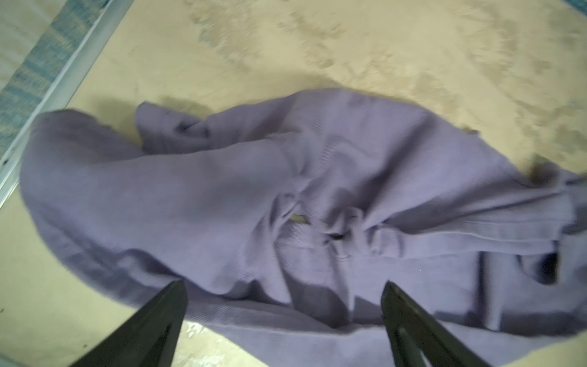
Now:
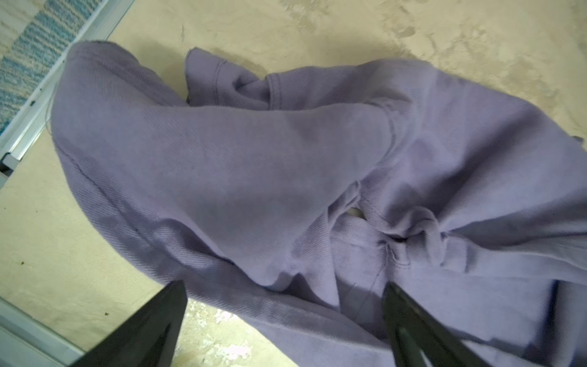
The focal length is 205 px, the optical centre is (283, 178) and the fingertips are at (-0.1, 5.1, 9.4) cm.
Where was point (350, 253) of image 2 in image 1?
[300, 255]
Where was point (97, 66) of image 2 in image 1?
[54, 135]
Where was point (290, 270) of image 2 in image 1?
[245, 278]
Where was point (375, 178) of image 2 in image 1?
[313, 188]
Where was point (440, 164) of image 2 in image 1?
[364, 169]
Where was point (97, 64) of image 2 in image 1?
[54, 134]
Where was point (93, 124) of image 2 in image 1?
[52, 182]
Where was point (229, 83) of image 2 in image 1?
[171, 130]
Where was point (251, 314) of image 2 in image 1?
[206, 320]
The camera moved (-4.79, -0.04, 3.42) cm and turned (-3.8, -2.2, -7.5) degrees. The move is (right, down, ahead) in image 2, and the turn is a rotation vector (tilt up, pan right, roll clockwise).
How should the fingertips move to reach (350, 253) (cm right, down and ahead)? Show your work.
Match in image 1: (300, 255)
Lens distortion: small
Corrected for the turn = (300, 255) rotated by (3.8, 2.2, 7.5) degrees = (298, 242)
Parallax in x = 298 - 350 = -52 px
Pixels from centre = 298 - 283 = 15 px
Depth = (focal length * move right - pixels from centre * move ahead) / parallax = (205 * (-4.79) - 15 * 3.42) / (-52) = (-981.95 - 51.3) / (-52) = -1033.25 / (-52) = 19.9 cm
Right of the camera ≈ 6.5 cm
Down from the camera ≈ 6.8 cm
From the fingertips = (right, down, depth) - fingertips = (6.5, 6.8, 19.9) - (-0.1, 5.1, 9.4) = (6.6, 1.7, 10.5) cm
Between the fingers? no
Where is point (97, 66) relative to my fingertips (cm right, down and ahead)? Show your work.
Match in image 1: (54, 135)
Lens distortion: small, but non-square pixels can throw off triangulation
Estimated depth ≈ 12.8 cm
Right of the camera ≈ -11.6 cm
Down from the camera ≈ -6.5 cm
From the fingertips = (right, down, depth) - fingertips = (-11.6, -6.5, 12.8) - (-0.1, 5.1, 9.4) = (-11.5, -11.6, 3.4) cm
Between the fingers? no
